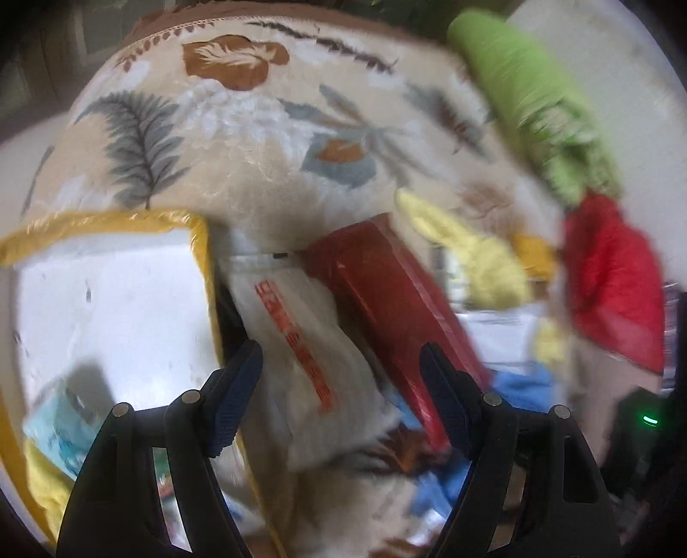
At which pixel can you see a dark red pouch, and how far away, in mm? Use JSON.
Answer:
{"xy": [387, 292], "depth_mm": 158}

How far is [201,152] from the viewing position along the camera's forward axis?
0.15 m

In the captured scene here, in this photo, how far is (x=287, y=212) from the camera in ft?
0.55

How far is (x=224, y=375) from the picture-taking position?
0.272ft

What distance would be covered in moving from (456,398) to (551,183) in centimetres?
39.7

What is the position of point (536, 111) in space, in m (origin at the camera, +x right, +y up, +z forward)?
(0.257, 0.223, 0.220)

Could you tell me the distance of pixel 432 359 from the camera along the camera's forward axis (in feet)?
0.31

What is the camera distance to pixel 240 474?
0.393 ft

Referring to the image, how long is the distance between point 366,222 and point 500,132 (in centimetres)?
34.4

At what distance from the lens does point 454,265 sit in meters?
0.20

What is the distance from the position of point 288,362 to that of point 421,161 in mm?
226

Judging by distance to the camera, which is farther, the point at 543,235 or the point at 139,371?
the point at 543,235

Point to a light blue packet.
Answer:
[56, 425]

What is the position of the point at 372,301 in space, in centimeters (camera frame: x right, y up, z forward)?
(1.8, -1.2, 15.2)

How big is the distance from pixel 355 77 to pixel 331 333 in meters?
0.29

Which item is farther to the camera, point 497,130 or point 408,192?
point 497,130

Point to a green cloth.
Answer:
(537,95)

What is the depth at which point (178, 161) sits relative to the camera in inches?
5.73

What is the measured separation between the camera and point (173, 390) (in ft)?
0.40

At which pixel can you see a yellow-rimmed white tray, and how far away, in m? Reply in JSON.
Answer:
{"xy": [202, 258], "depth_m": 0.118}
